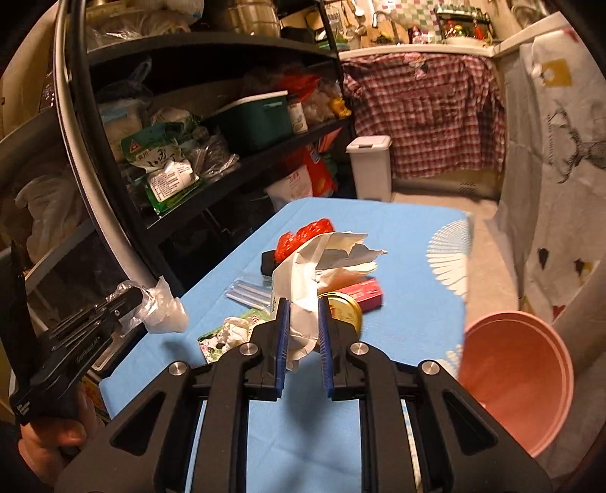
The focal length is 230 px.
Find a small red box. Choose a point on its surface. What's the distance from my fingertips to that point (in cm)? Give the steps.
Where the fingertips would meet: at (304, 313), depth ~ 12.9 cm
Small red box: at (367, 291), depth ~ 30.3 cm
Forward = object depth - fingertip depth = 30.3 - 12.9 = 17.4 cm
Right of the fingertips ~ 8.6 cm
Down from the fingertips ~ 2.1 cm
Total distance = sqrt(forward**2 + right**2 + down**2) = sqrt(17.4**2 + 8.6**2 + 2.1**2) = 19.5 cm
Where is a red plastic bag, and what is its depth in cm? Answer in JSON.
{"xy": [289, 242], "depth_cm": 34.3}
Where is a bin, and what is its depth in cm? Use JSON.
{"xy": [371, 165], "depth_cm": 99.9}
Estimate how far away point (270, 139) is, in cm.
64.5
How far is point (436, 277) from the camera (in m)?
0.318
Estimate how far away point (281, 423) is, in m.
0.204
